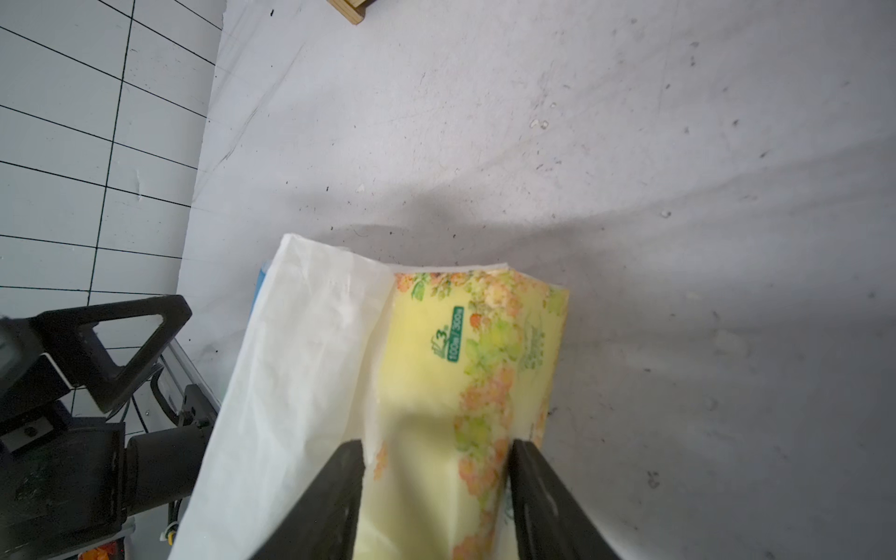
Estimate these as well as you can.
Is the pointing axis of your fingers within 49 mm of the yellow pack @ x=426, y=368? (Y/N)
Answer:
Y
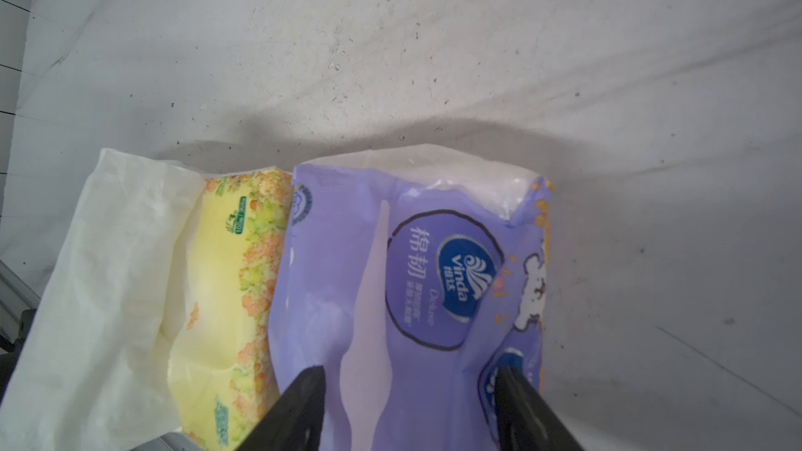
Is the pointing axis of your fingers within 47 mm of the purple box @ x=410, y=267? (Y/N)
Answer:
Y
